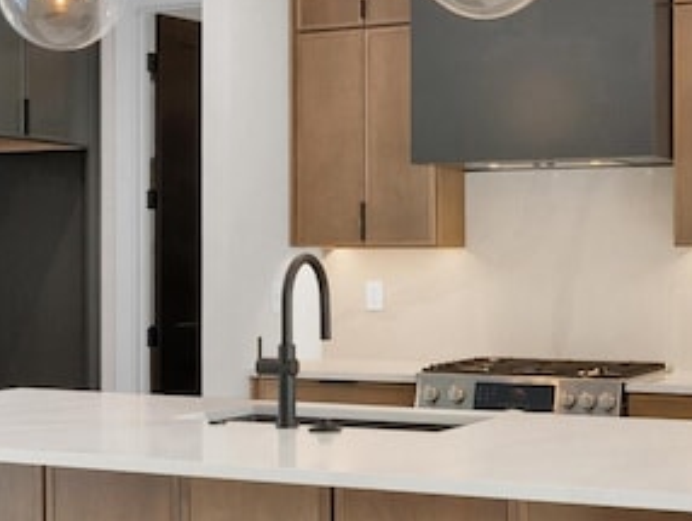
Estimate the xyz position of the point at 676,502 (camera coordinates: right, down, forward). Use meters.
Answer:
(0.54, 0.40, 2.47)

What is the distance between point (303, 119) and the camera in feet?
18.9

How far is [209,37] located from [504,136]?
1.12 m

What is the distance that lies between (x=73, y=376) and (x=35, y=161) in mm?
946

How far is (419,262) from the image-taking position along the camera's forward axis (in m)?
5.94

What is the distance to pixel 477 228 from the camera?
586 centimetres

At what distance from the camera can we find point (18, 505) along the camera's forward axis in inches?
136

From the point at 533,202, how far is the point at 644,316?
0.61 m

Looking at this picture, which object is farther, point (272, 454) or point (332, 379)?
point (332, 379)

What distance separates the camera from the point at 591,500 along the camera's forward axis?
8.33ft

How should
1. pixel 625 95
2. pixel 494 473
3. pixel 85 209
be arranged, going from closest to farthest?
pixel 494 473 < pixel 625 95 < pixel 85 209

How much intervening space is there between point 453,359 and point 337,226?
710 millimetres

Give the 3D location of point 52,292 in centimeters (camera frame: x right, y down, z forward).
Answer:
(-125, 13, 645)

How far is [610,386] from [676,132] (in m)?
0.94

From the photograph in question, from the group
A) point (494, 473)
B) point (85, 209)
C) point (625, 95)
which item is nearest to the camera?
point (494, 473)

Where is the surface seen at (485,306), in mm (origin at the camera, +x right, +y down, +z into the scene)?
(537, 177, 5836)

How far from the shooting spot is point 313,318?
235 inches

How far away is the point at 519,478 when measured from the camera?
104 inches

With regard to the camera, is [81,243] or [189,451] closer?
[189,451]

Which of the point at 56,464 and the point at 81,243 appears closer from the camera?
the point at 56,464

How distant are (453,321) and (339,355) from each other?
1.57ft

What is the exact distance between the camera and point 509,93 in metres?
5.23

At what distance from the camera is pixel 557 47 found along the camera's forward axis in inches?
203
